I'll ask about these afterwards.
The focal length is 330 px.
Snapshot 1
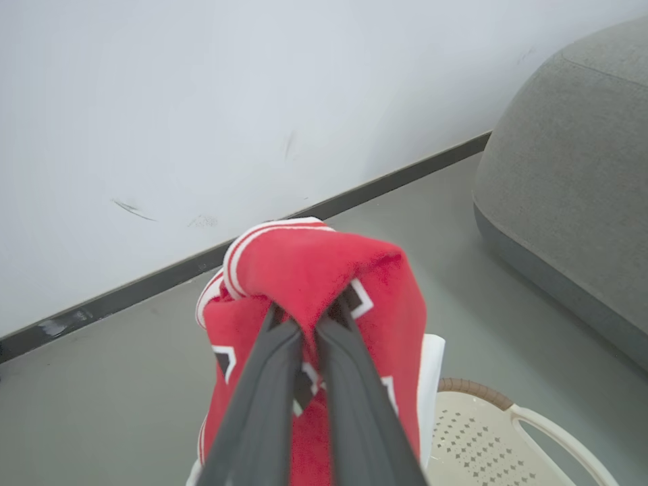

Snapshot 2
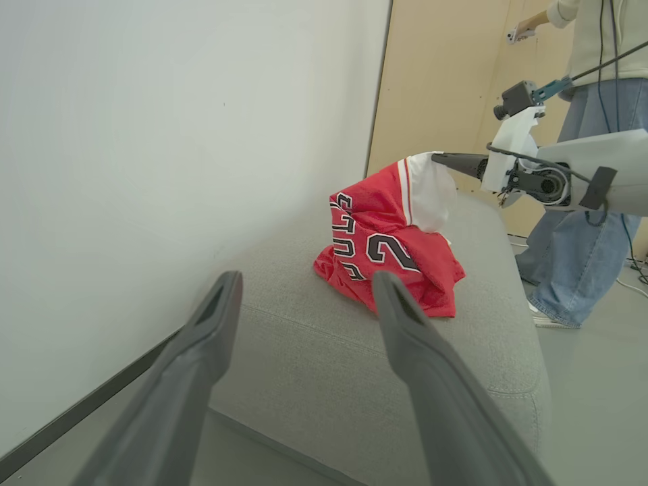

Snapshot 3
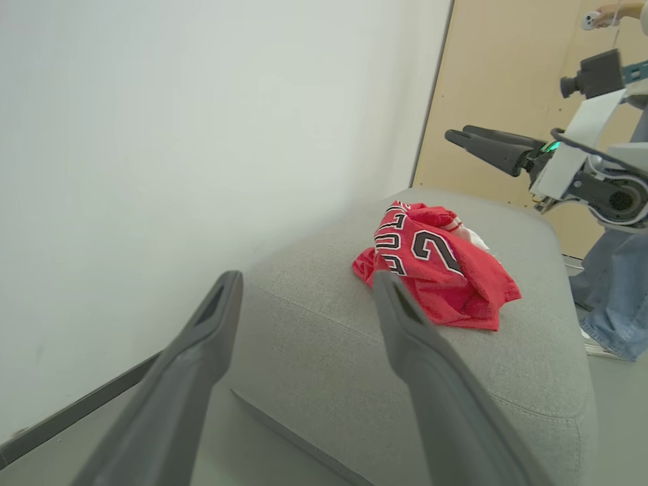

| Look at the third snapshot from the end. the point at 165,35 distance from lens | 37.3 centimetres |
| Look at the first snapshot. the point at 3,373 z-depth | 50.1 centimetres |
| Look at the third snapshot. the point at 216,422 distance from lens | 67.1 centimetres |
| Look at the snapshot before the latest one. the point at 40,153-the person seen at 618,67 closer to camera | the point at 40,153 |
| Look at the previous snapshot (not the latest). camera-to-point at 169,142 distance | 70.8 centimetres |
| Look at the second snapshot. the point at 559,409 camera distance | 80.1 centimetres |
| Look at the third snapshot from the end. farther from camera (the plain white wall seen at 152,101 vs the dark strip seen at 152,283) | the dark strip |
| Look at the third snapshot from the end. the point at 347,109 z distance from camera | 57.1 centimetres |
